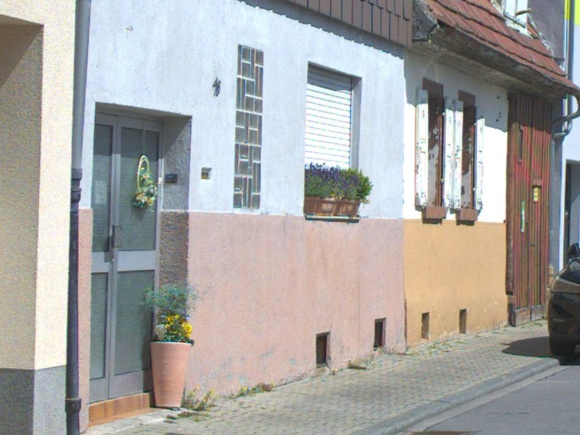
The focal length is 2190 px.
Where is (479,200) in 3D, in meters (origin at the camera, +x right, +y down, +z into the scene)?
(2.25, -0.20, 25.98)

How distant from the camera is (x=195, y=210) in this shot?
15640mm

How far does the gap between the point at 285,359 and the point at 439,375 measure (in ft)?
9.61

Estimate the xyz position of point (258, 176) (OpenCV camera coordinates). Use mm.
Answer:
(-247, -310, 16863)

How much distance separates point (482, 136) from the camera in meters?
25.5

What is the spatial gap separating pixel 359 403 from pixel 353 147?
144 inches

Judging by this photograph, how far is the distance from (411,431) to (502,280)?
1124 cm

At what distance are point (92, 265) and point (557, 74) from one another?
15199 millimetres

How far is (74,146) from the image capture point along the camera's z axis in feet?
42.1

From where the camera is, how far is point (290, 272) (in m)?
17.7

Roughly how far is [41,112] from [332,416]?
4.31 metres

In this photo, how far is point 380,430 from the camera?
1551 centimetres

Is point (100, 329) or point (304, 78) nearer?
point (100, 329)

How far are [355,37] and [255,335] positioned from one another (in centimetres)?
389

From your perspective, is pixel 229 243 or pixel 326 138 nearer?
pixel 229 243

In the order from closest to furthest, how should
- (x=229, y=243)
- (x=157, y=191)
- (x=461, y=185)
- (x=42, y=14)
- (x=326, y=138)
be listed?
(x=42, y=14), (x=157, y=191), (x=229, y=243), (x=326, y=138), (x=461, y=185)

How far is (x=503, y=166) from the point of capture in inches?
1052

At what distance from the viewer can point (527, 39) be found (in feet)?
93.3

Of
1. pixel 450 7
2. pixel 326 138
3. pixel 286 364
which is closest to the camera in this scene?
pixel 286 364

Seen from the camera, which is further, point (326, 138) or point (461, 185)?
point (461, 185)

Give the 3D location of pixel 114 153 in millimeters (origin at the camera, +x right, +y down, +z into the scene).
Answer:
(-1155, -418, 14396)

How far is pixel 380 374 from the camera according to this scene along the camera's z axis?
64.9 feet

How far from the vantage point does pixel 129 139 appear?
14.6 m
